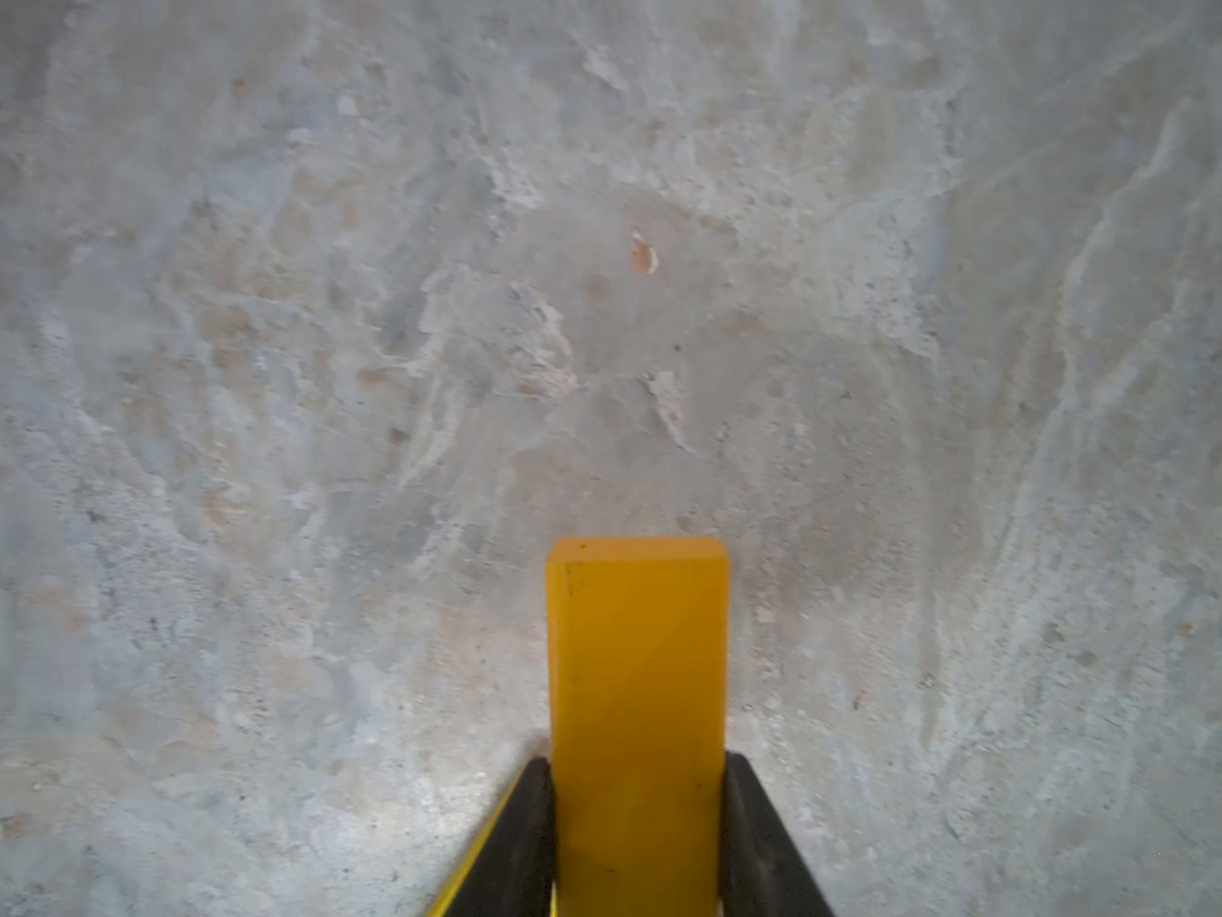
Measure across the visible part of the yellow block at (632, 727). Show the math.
Actual size ≈ 2.8 cm
Opposite edges: (552, 727), (723, 727)
Size in the image = 723 − 552 = 171 px
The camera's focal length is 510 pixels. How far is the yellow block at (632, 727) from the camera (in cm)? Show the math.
Depth = focal length × actual size / size in the image = 510 × 2.8 / 171 = 8.4 cm
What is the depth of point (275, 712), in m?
0.152
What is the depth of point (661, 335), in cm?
15.5
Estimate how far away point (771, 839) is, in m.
0.072
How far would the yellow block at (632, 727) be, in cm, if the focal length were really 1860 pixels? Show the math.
Depth = focal length × actual size / size in the image = 1860 × 2.8 / 171 = 30.5 cm
